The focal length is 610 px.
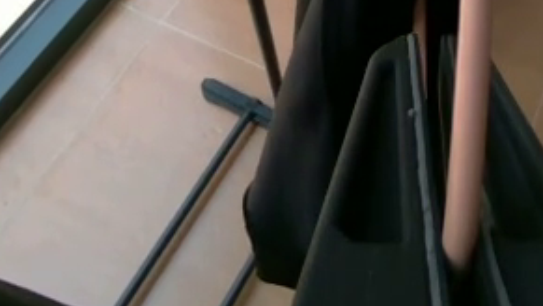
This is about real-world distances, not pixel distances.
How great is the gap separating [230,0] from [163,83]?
0.239 meters

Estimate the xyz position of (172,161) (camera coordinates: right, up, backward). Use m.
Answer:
(-0.183, -0.012, -1.238)

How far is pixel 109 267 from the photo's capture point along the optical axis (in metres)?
1.182

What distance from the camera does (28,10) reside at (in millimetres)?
1398

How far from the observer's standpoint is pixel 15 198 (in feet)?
4.131

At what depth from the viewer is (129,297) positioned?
3.766ft

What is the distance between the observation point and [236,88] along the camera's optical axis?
127.7 centimetres

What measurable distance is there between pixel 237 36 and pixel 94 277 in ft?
1.785

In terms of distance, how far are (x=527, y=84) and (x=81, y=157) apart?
907 millimetres

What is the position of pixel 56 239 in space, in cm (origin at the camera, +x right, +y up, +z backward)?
(-37.9, -15.2, -121.7)

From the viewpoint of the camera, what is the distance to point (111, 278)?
117.3cm

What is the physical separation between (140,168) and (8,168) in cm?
25.4

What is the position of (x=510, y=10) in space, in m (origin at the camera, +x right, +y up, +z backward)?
(0.534, 0.319, -1.273)

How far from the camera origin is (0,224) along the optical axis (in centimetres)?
124.4

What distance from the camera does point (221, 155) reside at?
3.974ft

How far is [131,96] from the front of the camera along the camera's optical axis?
4.286 ft
